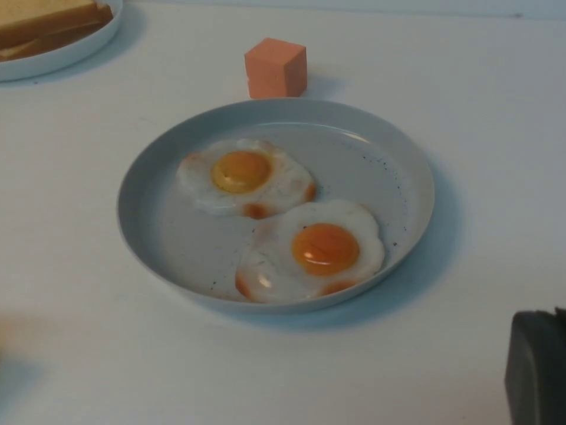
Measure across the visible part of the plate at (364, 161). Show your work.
Physical size: about 18.3 cm
Opposite edges: (118, 217), (433, 195)
Size in the image = sqrt((433 - 118)^2 + (217 - 195)^2) = 316 px
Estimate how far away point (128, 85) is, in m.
0.44
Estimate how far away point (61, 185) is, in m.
0.35
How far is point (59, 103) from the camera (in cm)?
41.8
